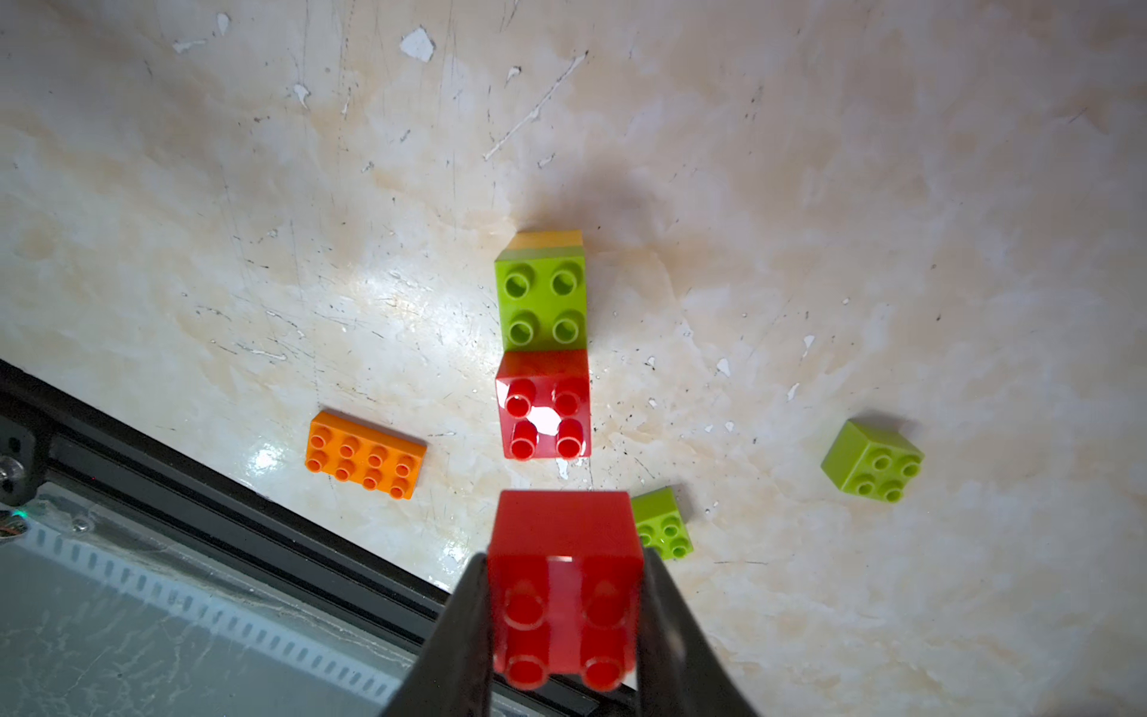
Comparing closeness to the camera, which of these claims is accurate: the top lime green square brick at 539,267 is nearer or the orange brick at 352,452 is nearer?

the top lime green square brick is nearer

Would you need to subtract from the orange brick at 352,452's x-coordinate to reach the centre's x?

no

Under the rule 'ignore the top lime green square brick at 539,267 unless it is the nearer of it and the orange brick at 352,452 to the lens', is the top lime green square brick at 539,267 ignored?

no

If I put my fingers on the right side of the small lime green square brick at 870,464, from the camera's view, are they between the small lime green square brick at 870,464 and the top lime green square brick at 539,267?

no

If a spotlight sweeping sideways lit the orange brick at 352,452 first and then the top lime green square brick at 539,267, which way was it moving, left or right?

right

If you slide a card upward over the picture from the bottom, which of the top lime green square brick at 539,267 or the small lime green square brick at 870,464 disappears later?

the top lime green square brick

